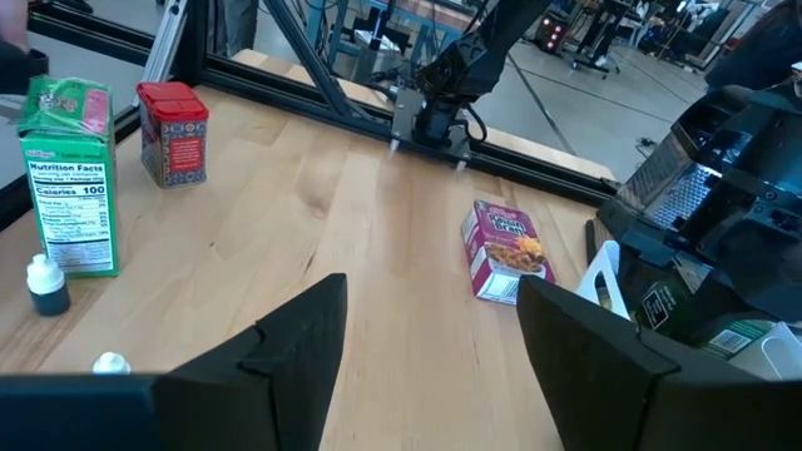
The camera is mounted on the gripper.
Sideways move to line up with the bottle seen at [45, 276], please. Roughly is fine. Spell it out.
left by twenty-four centimetres
